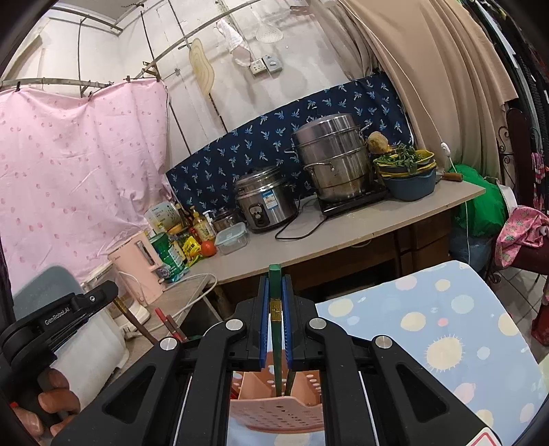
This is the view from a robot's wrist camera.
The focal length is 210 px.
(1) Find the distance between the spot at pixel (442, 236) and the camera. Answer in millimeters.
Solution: Somewhere near 674 millimeters.
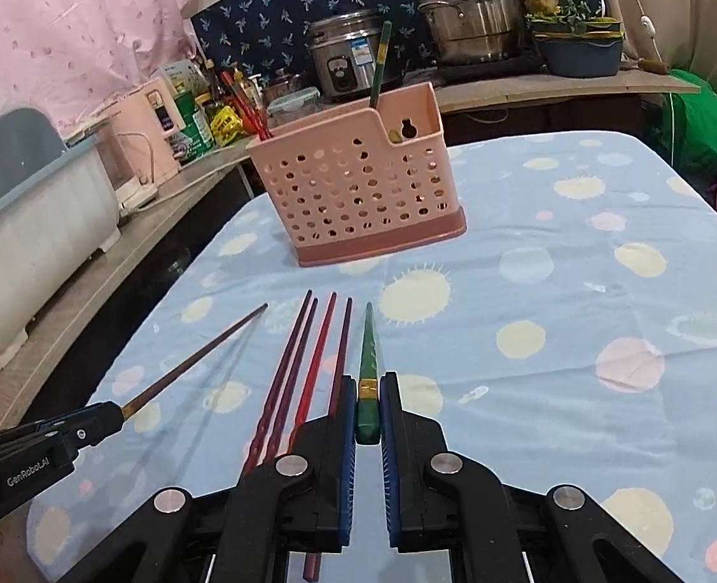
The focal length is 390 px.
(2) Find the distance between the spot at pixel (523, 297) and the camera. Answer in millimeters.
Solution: Somewhere near 288 millimeters.
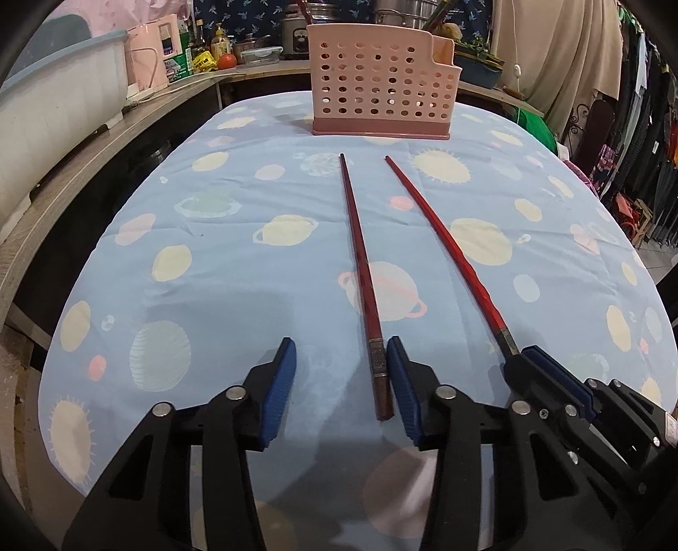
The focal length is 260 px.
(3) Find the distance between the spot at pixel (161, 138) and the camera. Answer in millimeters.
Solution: Somewhere near 475 millimeters.
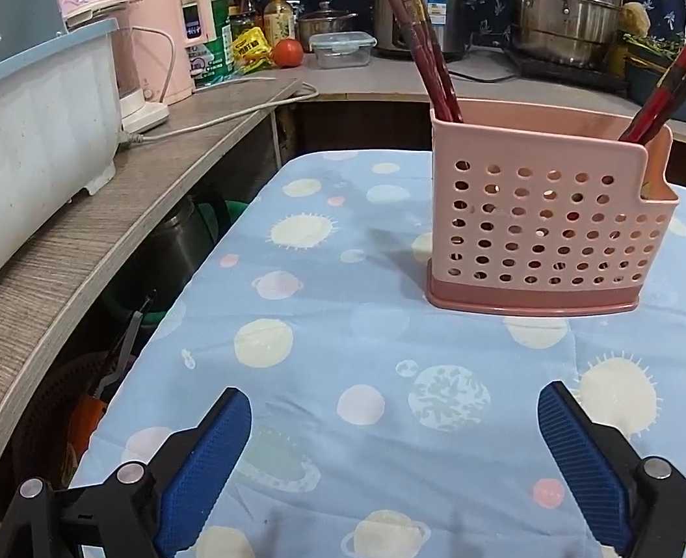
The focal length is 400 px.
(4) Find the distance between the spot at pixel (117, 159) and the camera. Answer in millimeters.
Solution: Somewhere near 453 millimeters.
